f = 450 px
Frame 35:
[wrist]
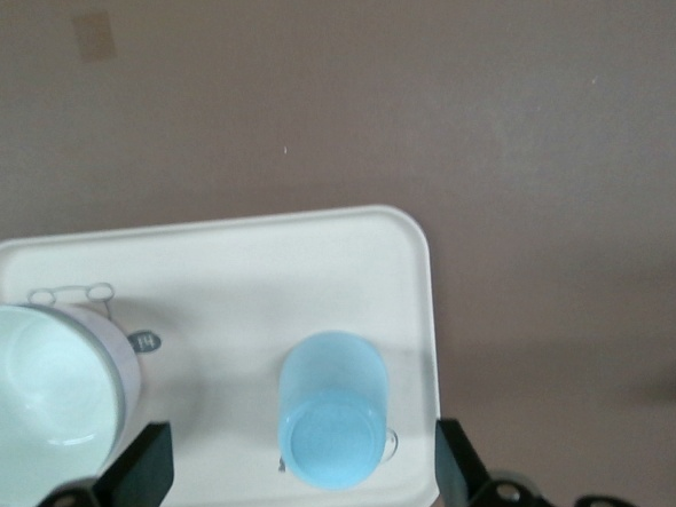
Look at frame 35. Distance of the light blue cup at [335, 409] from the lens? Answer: Approx. 8.8 inches
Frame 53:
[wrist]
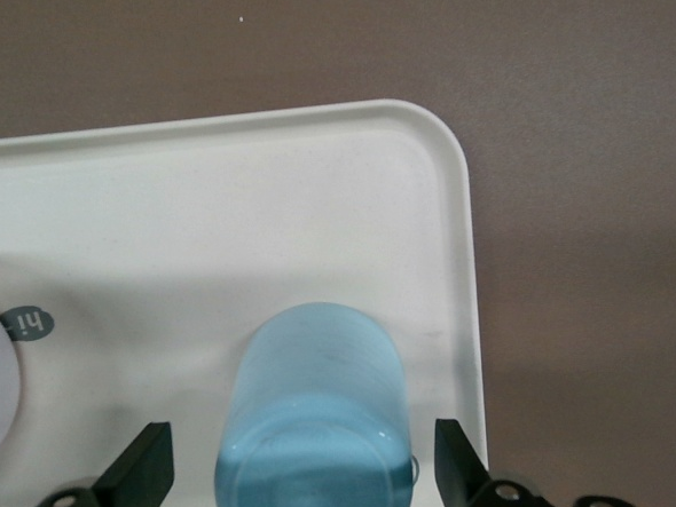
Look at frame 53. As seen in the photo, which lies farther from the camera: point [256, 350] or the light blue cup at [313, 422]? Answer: Point [256, 350]
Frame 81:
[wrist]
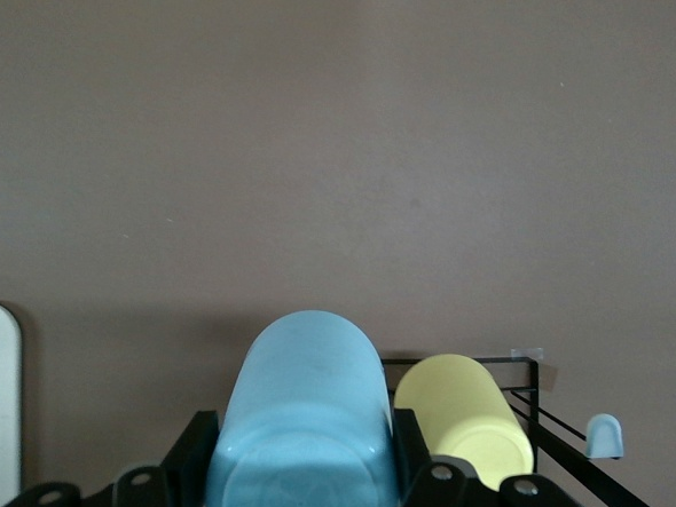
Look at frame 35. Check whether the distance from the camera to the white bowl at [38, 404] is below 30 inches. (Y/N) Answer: Y
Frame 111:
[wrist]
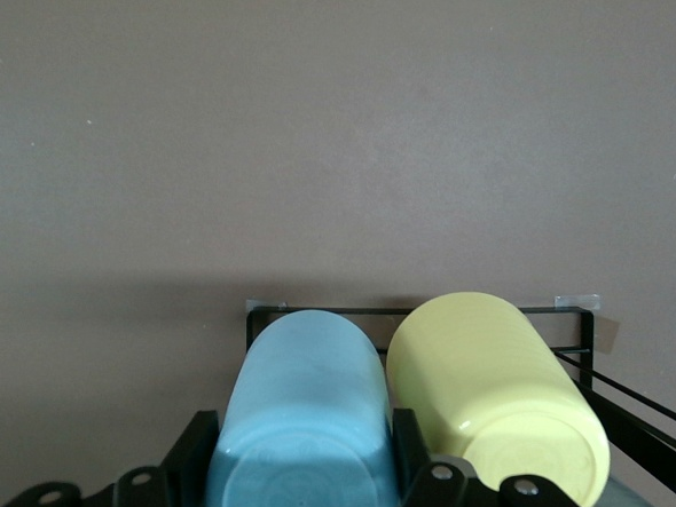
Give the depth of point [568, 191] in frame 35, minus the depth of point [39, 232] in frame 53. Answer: 4.4 inches
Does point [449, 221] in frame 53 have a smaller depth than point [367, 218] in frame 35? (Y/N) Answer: Y
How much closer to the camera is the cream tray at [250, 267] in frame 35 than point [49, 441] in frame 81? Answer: 3.2 inches
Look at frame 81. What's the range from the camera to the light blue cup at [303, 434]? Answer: Approx. 5.0 inches
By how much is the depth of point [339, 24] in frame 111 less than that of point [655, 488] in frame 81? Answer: 5.4 inches
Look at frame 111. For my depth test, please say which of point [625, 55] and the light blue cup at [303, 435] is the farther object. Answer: Point [625, 55]
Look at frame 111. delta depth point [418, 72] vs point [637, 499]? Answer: Approx. 2.2 inches
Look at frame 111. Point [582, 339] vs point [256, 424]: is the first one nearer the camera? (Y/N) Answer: N
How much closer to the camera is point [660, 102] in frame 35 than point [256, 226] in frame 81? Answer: 3.8 inches
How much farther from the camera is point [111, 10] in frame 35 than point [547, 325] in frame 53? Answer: 3.3 inches
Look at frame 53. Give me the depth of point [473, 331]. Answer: Approx. 7.9 inches
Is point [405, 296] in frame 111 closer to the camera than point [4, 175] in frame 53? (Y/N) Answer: N
